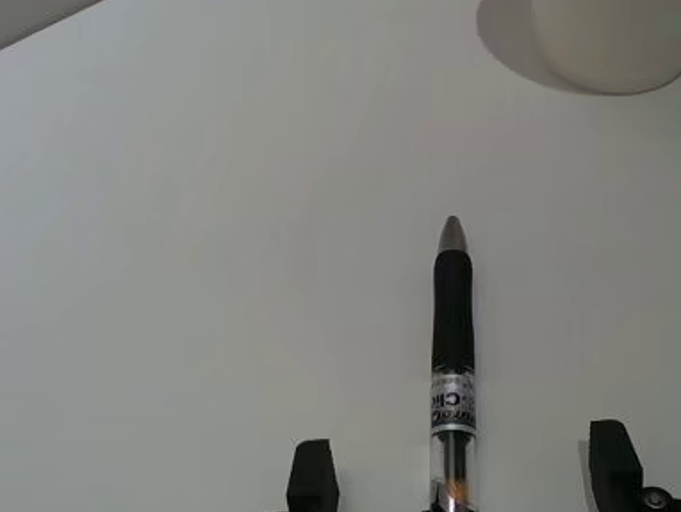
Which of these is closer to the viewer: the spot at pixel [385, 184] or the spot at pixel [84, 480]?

Closer: the spot at pixel [84, 480]

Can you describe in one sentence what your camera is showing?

A clear pen with a black grip and a silver tip lies on a plain white surface between my two black gripper fingers, with part of a rounded whitish object at the top right.

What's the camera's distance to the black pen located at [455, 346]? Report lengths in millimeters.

It's 194 mm away.

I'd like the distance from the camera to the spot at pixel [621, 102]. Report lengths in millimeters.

I'd estimate 251 mm.

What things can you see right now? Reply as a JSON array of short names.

["pen with black grip", "rounded whitish object", "white surface", "black gripper fingers"]

